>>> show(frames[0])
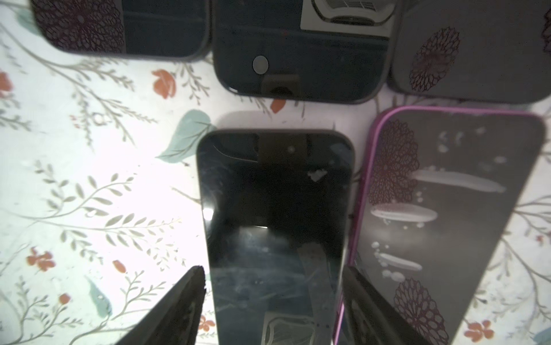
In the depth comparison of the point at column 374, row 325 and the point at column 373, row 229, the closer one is the point at column 374, row 325.
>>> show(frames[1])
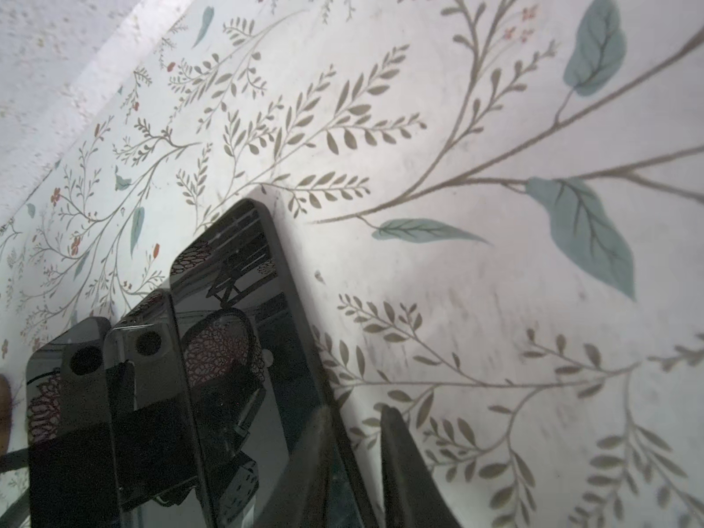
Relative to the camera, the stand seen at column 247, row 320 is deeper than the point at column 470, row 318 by 35 mm.
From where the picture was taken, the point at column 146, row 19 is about 248 mm away.
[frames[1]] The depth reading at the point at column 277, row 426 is 120 mm.
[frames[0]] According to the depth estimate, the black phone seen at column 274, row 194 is 90 mm from the camera.
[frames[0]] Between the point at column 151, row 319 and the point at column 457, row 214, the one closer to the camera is the point at column 151, row 319.
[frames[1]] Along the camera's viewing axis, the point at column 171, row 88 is 204 mm out.
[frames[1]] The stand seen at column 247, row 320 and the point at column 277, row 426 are 43 mm apart.
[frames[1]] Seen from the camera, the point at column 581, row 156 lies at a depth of 87 mm.
